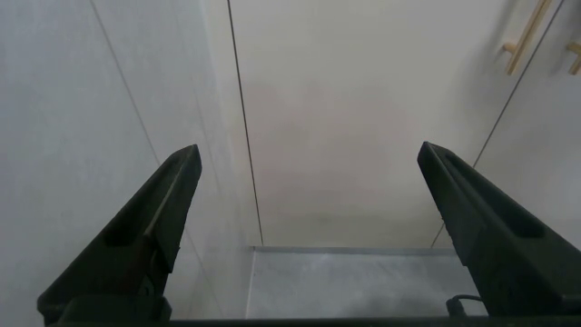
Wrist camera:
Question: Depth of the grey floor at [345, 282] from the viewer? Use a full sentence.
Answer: The depth of the grey floor at [345, 282] is 759 mm.

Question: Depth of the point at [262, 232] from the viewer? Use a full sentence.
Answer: The depth of the point at [262, 232] is 667 mm.

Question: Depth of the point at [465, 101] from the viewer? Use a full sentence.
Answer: The depth of the point at [465, 101] is 418 mm.

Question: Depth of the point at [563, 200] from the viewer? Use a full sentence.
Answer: The depth of the point at [563, 200] is 584 mm.

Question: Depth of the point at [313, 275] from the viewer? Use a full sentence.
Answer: The depth of the point at [313, 275] is 766 mm.

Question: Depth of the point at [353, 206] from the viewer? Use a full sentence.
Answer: The depth of the point at [353, 206] is 596 mm.

